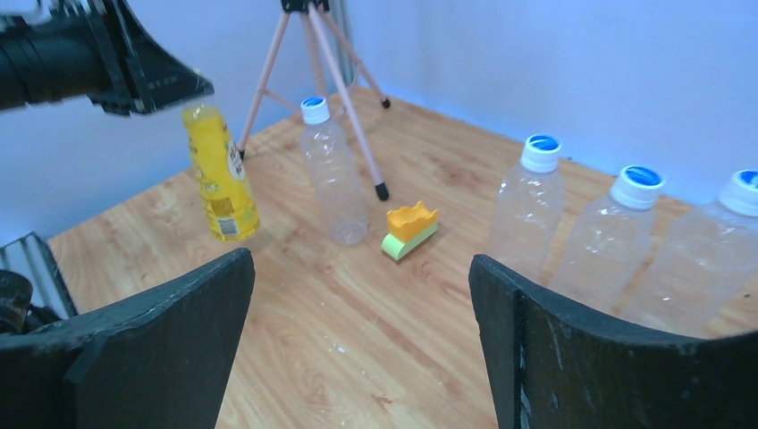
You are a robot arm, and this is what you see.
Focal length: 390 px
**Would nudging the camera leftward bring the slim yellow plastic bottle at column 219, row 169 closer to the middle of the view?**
Yes

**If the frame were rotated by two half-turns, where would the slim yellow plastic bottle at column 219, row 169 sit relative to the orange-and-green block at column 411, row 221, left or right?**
Left

